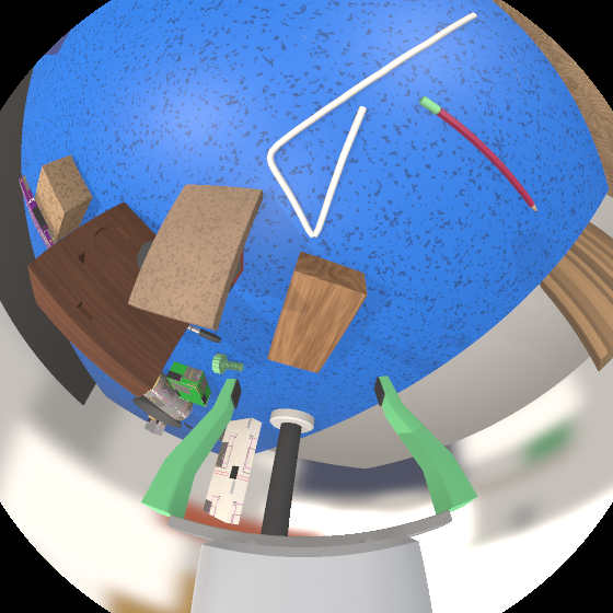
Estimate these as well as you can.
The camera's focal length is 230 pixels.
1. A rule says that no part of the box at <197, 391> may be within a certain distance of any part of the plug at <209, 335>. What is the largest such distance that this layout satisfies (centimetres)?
11.0
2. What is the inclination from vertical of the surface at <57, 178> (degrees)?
0
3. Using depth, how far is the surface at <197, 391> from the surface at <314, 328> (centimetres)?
26.6
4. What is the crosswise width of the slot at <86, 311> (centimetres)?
0.7
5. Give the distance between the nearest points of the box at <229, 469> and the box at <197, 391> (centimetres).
11.8
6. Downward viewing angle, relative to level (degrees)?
49
